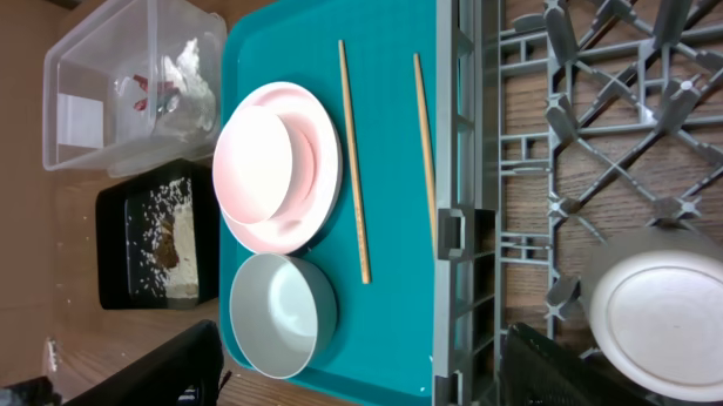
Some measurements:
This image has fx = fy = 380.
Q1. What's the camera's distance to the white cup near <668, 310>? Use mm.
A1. roughly 147 millimeters

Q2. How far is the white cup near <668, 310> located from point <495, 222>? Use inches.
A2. roughly 5.5 inches

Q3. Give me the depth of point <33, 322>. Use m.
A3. roughly 0.782 meters

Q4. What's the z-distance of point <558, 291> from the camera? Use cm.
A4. roughly 21.5 centimeters

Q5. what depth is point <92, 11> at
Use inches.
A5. roughly 29.3 inches

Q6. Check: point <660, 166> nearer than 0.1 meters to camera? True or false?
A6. false

